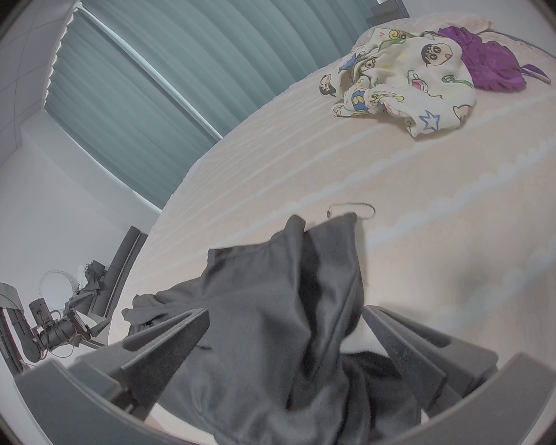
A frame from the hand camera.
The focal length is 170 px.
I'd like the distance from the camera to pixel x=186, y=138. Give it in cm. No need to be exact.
About 153 cm.

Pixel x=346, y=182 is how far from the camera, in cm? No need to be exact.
About 18 cm.

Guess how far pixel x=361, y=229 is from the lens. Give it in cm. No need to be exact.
About 14 cm.

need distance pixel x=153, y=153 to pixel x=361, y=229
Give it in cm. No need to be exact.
About 230 cm.

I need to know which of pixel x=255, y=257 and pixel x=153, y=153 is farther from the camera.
Pixel x=153, y=153.

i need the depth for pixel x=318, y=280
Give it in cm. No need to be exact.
About 12 cm.

